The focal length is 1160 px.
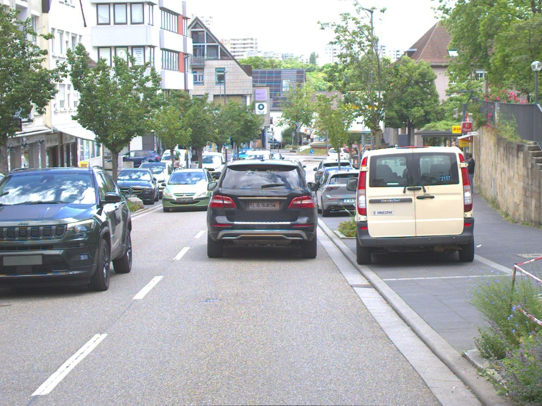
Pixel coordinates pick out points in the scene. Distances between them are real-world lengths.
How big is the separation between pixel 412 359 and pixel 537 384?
2.38 m

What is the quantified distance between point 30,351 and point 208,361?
172cm

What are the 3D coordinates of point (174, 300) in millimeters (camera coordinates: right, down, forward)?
(-1162, 1172, 14076)

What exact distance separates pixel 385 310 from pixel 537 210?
1539cm

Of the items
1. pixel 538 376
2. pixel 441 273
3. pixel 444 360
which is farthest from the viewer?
pixel 441 273

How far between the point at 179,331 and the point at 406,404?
401 centimetres

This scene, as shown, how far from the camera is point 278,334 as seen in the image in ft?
36.3

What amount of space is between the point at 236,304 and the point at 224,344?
288 cm

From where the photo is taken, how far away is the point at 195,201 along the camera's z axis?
4173cm

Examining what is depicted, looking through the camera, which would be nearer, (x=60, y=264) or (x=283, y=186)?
(x=60, y=264)

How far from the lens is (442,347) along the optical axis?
10.3m

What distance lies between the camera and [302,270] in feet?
59.1

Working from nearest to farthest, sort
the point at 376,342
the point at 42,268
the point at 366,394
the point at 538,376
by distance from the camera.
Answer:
the point at 538,376, the point at 366,394, the point at 376,342, the point at 42,268

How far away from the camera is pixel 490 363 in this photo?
9027 mm

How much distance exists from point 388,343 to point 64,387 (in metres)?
3.46

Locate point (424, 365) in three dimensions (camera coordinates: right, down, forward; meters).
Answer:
(1.25, 1.31, 9.43)

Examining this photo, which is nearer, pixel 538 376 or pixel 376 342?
pixel 538 376

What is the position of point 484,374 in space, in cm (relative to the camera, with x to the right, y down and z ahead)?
(162, 129, 880)

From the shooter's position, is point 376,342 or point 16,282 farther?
point 16,282

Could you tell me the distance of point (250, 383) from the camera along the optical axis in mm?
8637

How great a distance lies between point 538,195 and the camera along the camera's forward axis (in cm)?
2762

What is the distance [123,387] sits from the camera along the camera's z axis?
27.5ft

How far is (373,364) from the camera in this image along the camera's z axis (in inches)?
366
